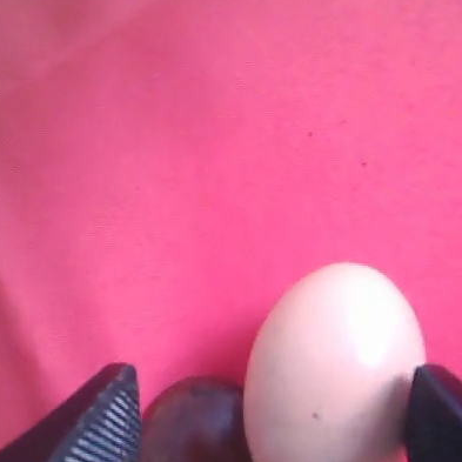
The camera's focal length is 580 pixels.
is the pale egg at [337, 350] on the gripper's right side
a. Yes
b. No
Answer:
a. Yes
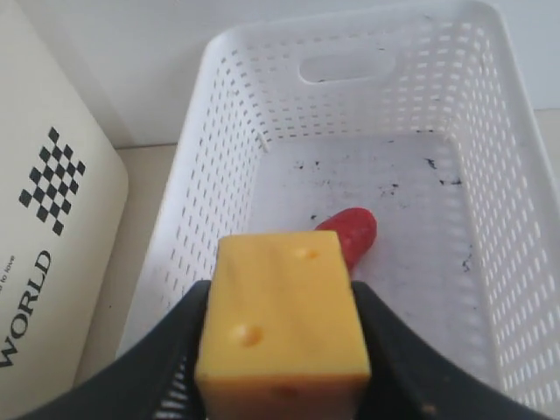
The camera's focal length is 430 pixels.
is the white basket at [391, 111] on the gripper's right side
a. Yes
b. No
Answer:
a. Yes
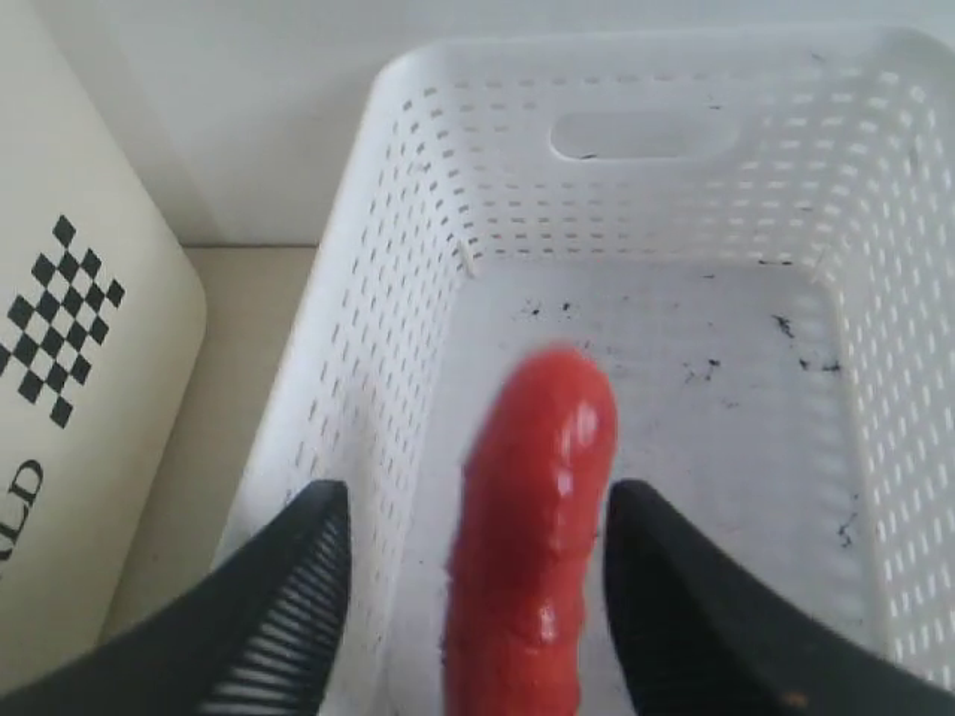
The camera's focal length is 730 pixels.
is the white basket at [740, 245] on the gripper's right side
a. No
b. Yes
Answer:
b. Yes
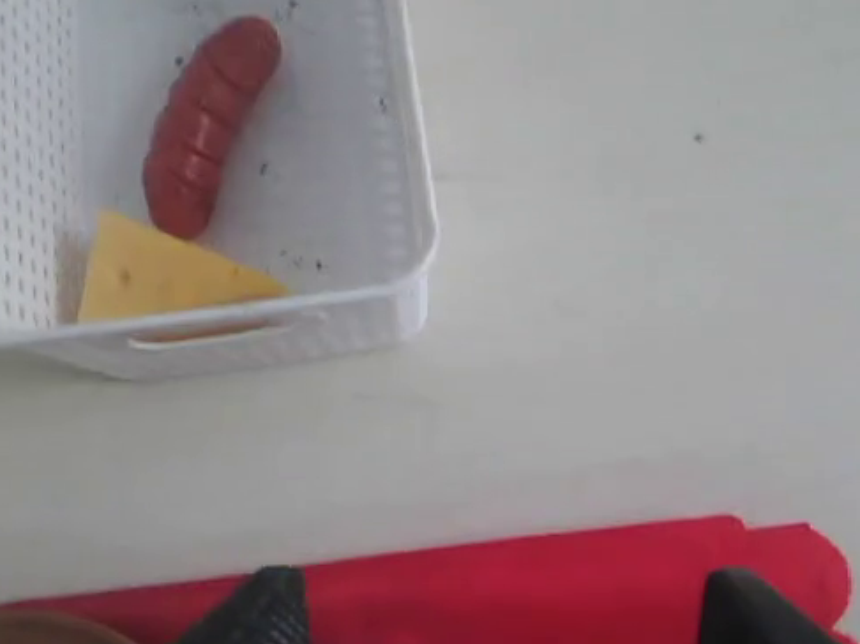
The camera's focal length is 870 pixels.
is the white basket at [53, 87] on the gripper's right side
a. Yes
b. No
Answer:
b. No
